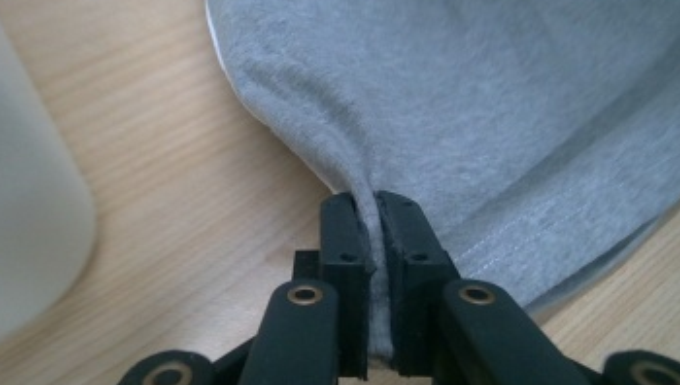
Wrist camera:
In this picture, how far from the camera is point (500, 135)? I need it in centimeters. About 17.0 cm from the camera.
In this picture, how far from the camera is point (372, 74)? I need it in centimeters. About 17.5 cm from the camera.
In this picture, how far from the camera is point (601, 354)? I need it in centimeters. About 13.6 cm from the camera.
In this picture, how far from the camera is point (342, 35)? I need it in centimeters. About 18.1 cm from the camera.
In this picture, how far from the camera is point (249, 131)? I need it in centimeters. About 16.7 cm from the camera.
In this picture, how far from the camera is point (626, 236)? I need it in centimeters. About 14.3 cm from the camera.
